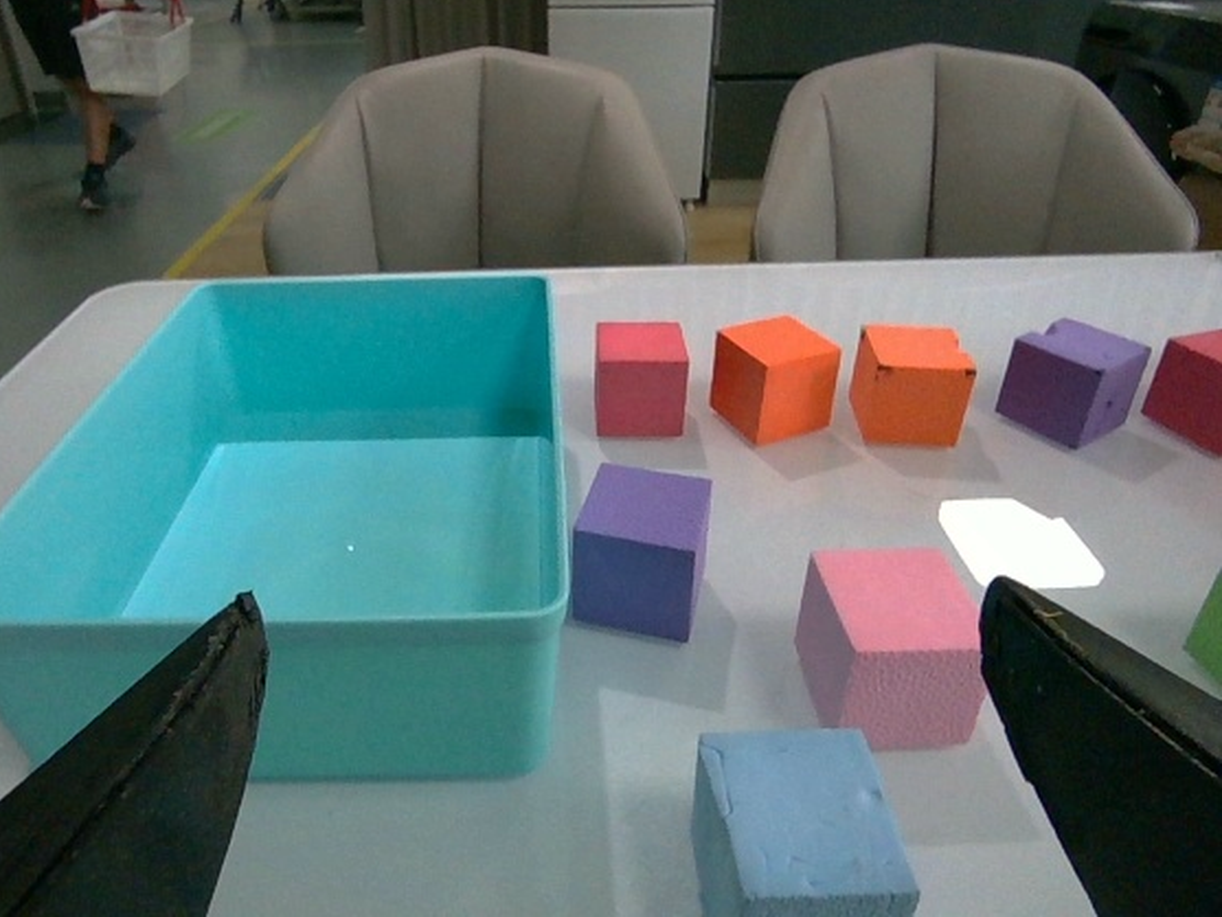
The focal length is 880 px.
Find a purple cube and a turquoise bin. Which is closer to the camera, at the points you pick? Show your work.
Purple cube: pixel (643, 521), depth ≈ 41.5 cm
Turquoise bin: pixel (332, 446), depth ≈ 59.7 cm
Depths: 41.5 < 59.7
Answer: purple cube
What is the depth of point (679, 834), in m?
0.344
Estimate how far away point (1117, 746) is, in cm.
7.9
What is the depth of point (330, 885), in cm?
33.2
